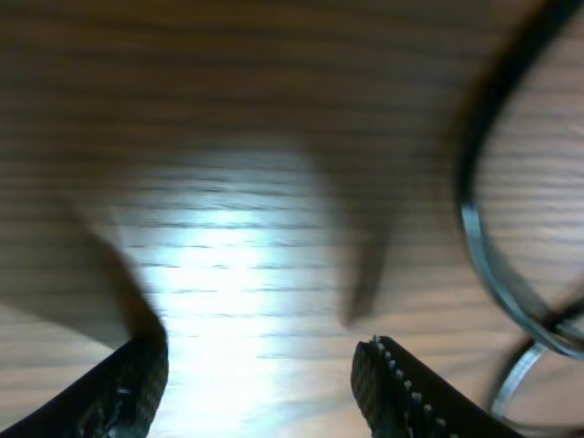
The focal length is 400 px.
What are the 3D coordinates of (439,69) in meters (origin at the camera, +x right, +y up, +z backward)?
(0.024, 0.024, -0.067)

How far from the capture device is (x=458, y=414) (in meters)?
0.06

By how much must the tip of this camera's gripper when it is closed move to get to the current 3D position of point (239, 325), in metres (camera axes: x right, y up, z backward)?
(-0.004, 0.008, 0.001)

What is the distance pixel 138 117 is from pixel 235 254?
0.110 feet

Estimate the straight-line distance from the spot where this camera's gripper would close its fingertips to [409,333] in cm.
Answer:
4.4

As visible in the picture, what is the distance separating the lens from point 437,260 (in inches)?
3.76

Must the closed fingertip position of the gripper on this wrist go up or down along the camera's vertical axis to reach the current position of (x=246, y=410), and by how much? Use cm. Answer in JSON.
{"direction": "down", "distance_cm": 2.4}

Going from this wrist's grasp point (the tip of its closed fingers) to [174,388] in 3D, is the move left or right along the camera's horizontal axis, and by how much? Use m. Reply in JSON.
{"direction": "left", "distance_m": 0.023}

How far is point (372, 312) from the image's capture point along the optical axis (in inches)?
4.01

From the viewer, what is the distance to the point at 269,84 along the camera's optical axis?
61mm

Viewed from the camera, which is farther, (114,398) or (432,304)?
(432,304)

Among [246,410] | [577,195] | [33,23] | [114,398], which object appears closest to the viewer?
[33,23]

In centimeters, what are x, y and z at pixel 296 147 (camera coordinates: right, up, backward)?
(0.1, 1.2, -6.9)

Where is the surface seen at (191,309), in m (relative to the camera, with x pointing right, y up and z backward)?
(-0.023, -0.020, -0.087)

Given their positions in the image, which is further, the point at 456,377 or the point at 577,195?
the point at 456,377

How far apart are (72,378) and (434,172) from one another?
0.10 m

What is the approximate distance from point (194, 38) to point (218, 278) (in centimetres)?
4.8

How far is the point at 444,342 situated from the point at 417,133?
72 millimetres

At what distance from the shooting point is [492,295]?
0.11 metres

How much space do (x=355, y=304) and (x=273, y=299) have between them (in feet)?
0.07

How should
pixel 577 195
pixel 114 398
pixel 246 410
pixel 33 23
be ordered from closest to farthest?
1. pixel 33 23
2. pixel 114 398
3. pixel 577 195
4. pixel 246 410

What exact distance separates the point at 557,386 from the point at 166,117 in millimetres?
169

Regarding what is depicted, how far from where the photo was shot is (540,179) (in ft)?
0.29

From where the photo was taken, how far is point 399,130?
0.07 metres

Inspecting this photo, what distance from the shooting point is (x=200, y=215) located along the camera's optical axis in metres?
0.07

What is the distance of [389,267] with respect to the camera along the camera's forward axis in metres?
0.09
